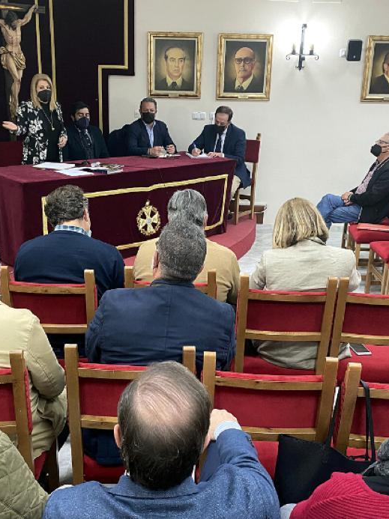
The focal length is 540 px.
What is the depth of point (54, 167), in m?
4.85
